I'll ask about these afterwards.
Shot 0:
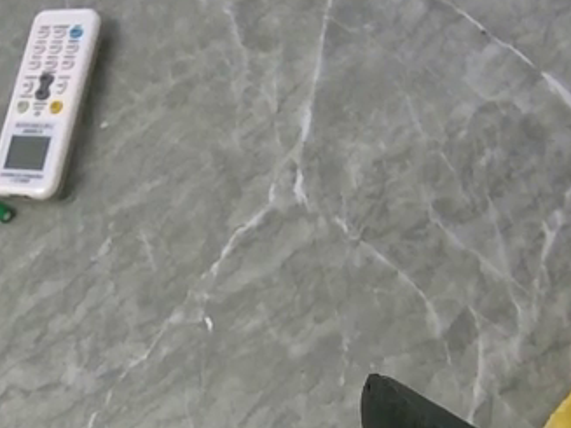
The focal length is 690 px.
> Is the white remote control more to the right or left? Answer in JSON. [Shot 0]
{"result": "left"}
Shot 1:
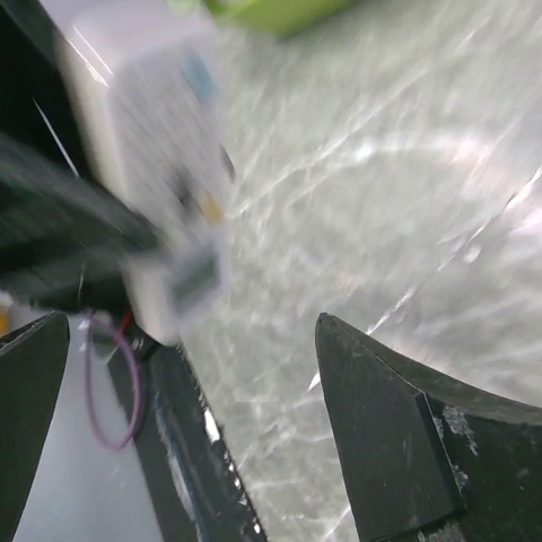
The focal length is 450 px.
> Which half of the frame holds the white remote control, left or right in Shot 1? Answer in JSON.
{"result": "left"}
